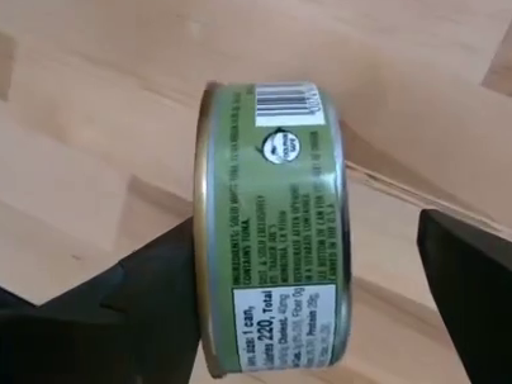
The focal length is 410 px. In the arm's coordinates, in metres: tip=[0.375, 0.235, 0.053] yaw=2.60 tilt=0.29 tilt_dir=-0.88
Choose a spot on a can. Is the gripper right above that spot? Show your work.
Can: at (270, 193)
Where the gripper would land: (324, 228)
Gap right in the picture ≈ -0.008 m
Gap up in the picture ≈ 0.016 m
Picture right, in the arm's axes = (cos(yaw), sin(yaw)) = (cos(2.60), sin(2.60)) = (-0.857, 0.516)
Picture up, in the arm's axes = (-sin(yaw), cos(yaw)) = (-0.516, -0.857)
Move = gap right × picture right + gap up × picture up = -0.008 × (-0.857, 0.516) + 0.016 × (-0.516, -0.857) = (-0.001, -0.018) m
Goal = tip + move = (0.375, 0.235) + (-0.001, -0.018) = (0.374, 0.217) m
Length of the move = √((-0.001)² + (-0.018)²) = 0.018 m
Lined up (within 0.02 m)? 0.018 < 0.02, so yes
